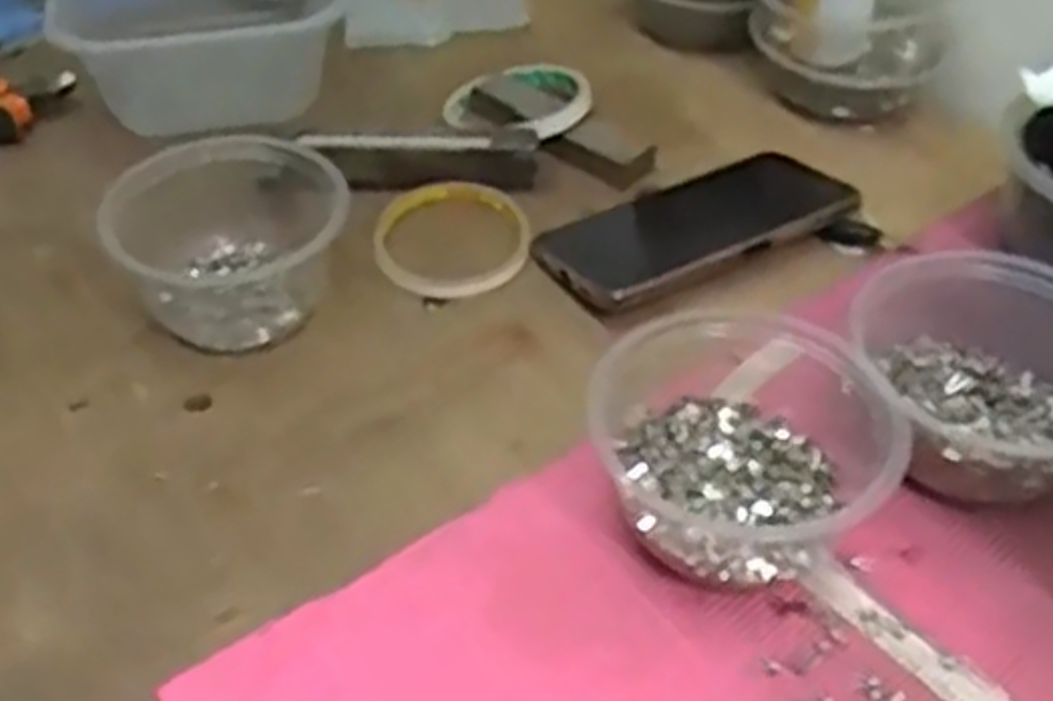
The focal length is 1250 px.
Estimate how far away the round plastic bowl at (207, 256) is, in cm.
61.9
